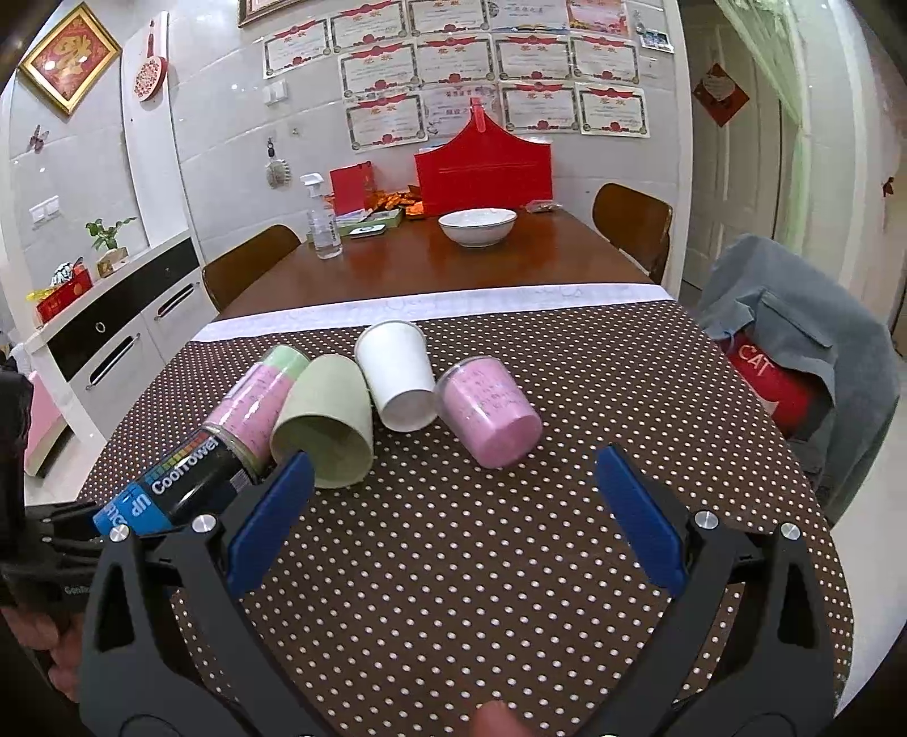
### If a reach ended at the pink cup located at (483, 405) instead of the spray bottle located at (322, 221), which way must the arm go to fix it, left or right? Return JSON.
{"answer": "left"}

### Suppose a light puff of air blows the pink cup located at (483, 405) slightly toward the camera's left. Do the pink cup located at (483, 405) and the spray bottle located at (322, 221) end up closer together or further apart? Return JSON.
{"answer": "closer together"}

